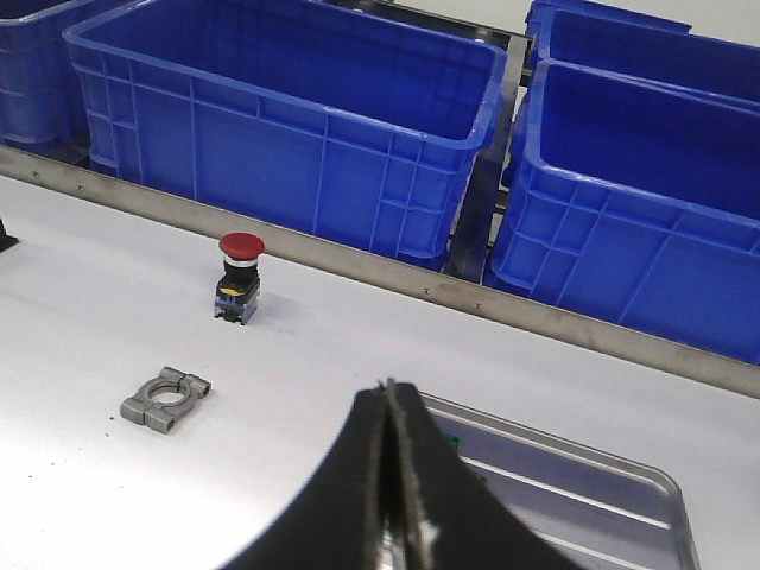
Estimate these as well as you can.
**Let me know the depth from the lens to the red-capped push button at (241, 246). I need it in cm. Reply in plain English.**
Measured from the camera, the red-capped push button at (241, 246) is 50.8cm away.

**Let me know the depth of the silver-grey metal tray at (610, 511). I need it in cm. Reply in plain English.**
Measured from the camera, the silver-grey metal tray at (610, 511) is 43.1cm away.

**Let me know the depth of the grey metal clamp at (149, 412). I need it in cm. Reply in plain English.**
Measured from the camera, the grey metal clamp at (149, 412) is 41.2cm away.

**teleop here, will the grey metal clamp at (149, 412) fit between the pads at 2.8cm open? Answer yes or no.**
no

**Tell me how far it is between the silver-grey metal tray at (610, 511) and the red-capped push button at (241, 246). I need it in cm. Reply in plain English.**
distance from the silver-grey metal tray at (610, 511) to the red-capped push button at (241, 246) is roughly 35.8cm

